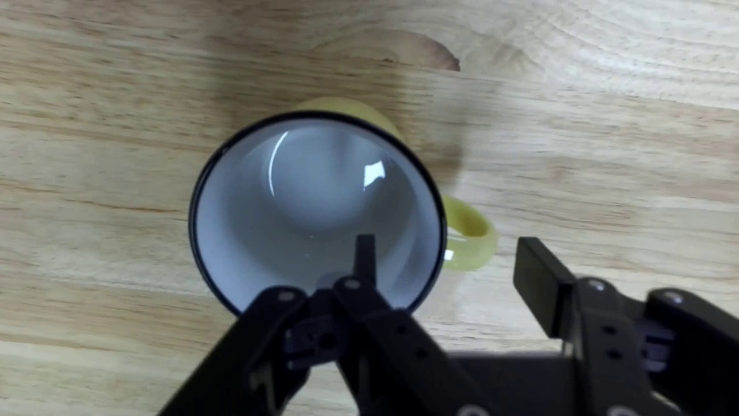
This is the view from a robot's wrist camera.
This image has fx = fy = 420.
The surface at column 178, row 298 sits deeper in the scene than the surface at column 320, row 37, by 5.8 centimeters.
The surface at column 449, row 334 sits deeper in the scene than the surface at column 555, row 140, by 5.0 centimeters.
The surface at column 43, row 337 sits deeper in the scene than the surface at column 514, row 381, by 19.1 centimeters.
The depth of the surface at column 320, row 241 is 23.0 centimeters.
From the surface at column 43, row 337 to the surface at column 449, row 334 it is 26.8 centimeters.
